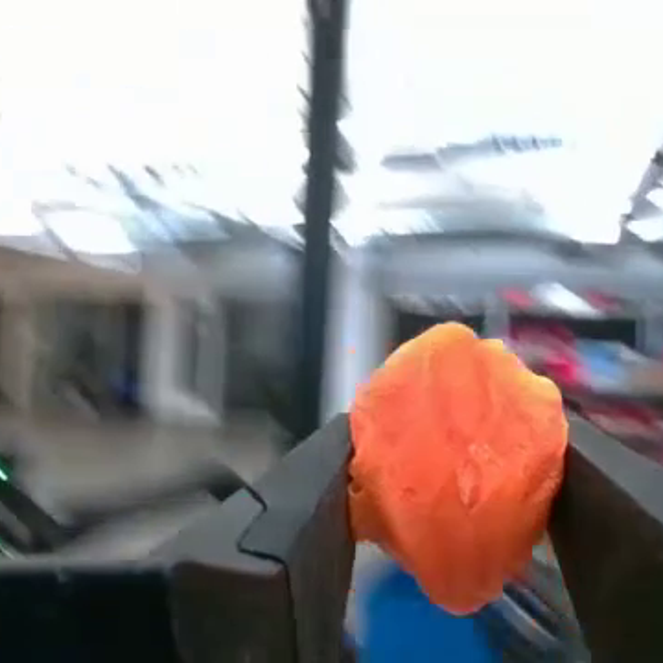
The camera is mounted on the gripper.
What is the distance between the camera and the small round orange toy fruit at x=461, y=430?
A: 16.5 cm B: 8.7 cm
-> B
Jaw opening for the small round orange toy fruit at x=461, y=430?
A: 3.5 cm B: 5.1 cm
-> A
